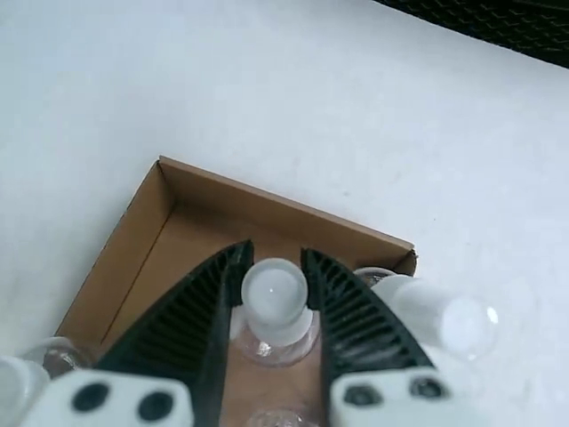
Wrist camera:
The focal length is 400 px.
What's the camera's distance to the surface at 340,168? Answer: Maybe 32.1 cm.
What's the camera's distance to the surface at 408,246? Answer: Maybe 23.1 cm.
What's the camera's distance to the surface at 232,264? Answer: Maybe 12.5 cm.
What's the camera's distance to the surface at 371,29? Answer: Maybe 38.8 cm.
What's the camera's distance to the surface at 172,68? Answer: Maybe 36.1 cm.
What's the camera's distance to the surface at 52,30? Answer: Maybe 37.6 cm.
